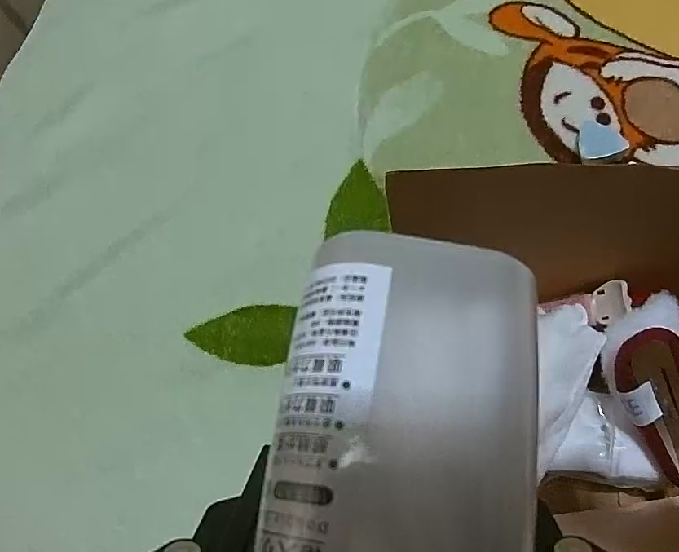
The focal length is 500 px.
Depth comparison of the spot at (494, 223) and the spot at (293, 136): the farther is the spot at (293, 136).
From where the picture was taken, the spot at (672, 109) is about 355 mm away.
Looking through the camera, the spot at (268, 278) is about 349 mm away.
Of the spot at (403, 8) and the spot at (565, 537), the one farther from the camera is the spot at (403, 8).
The estimated depth of the spot at (496, 3) from the camera is 411 mm.
